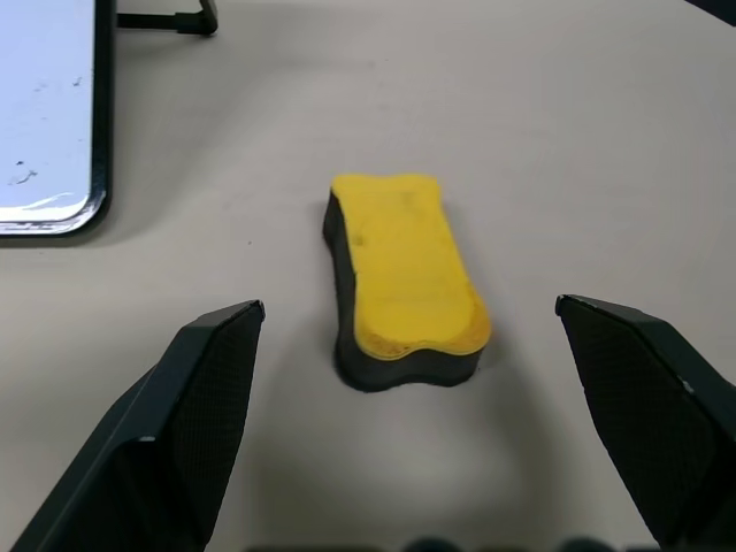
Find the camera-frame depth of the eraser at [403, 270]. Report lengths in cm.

11.7 cm

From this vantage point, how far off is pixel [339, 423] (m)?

0.110 m

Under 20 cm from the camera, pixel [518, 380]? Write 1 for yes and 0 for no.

1

